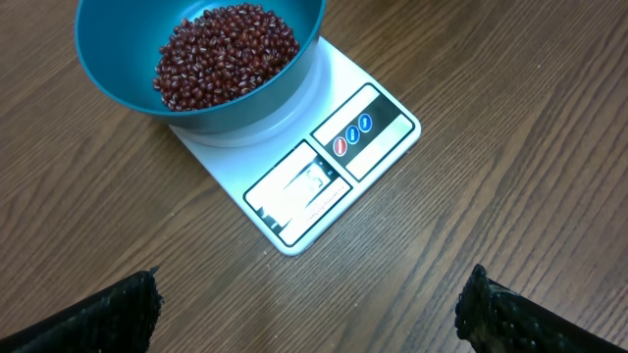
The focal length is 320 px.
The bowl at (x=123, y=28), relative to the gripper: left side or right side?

I'd say left.

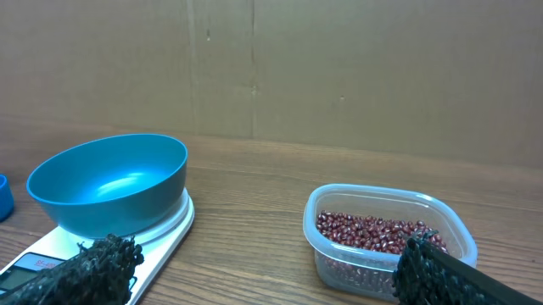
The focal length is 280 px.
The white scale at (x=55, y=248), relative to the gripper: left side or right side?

I'd say left.

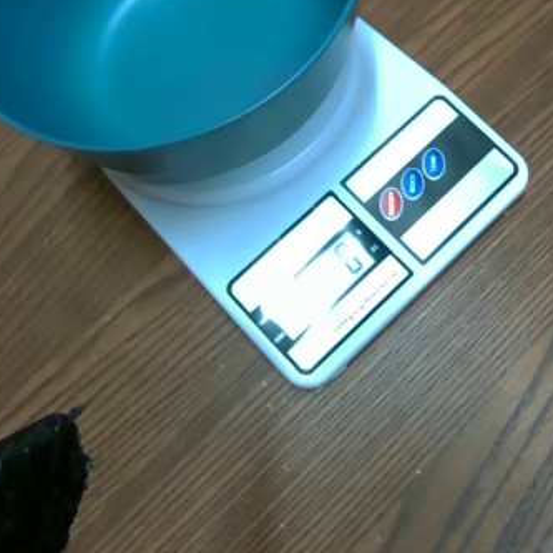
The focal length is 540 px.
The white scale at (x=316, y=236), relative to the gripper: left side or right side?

I'd say left.

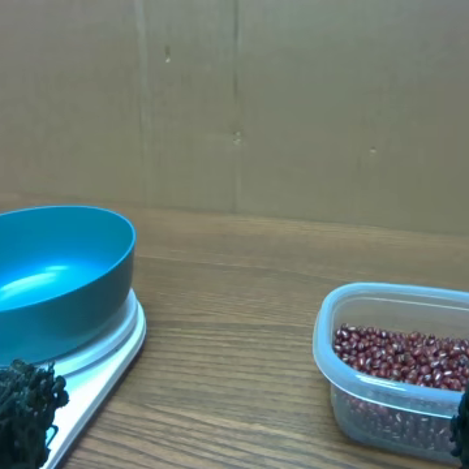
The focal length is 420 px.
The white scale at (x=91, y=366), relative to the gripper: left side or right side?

I'd say left.

